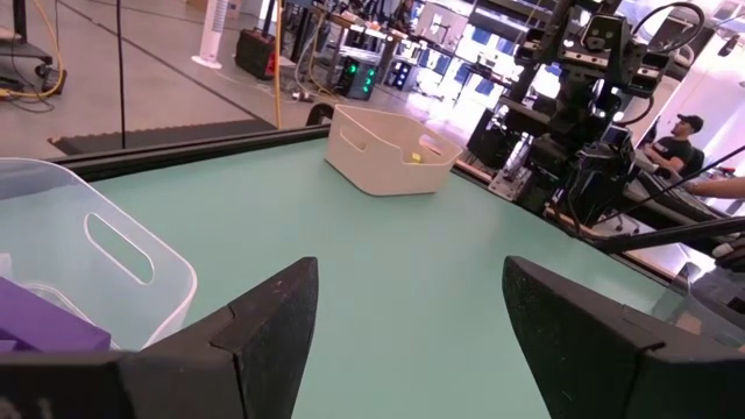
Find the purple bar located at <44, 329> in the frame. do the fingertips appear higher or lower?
higher

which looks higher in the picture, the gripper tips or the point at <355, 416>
the gripper tips

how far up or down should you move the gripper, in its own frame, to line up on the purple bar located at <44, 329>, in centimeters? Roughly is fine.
down: 6 centimeters

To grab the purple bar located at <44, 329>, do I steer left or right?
left

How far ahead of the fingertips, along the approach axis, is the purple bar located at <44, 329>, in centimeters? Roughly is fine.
6 centimeters

